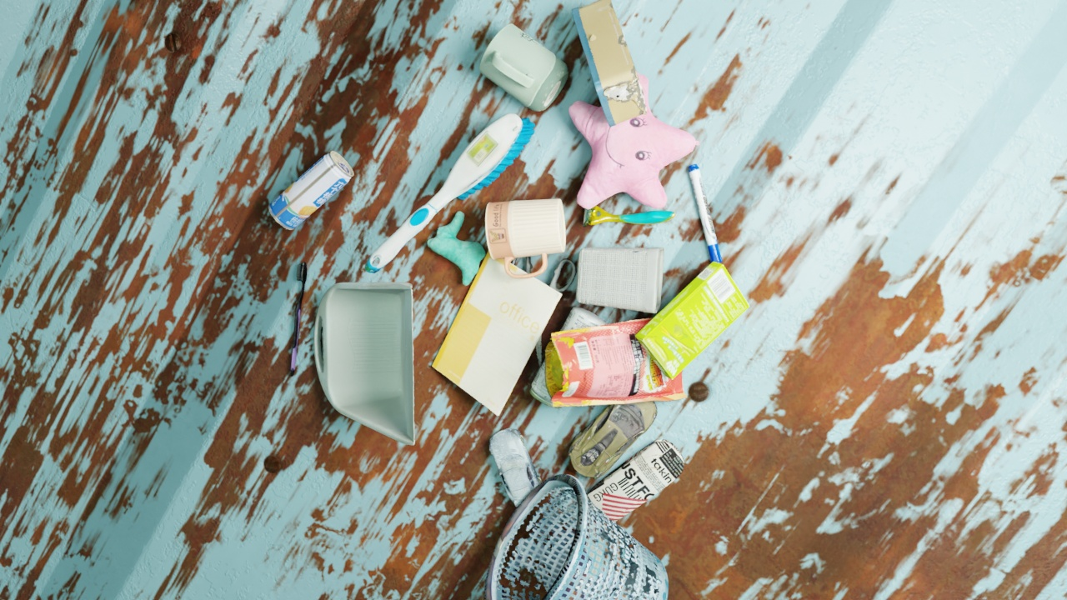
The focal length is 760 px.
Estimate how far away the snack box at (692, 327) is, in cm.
106.9
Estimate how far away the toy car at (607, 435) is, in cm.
113.9
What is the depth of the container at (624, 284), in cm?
109.2
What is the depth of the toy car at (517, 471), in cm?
117.5
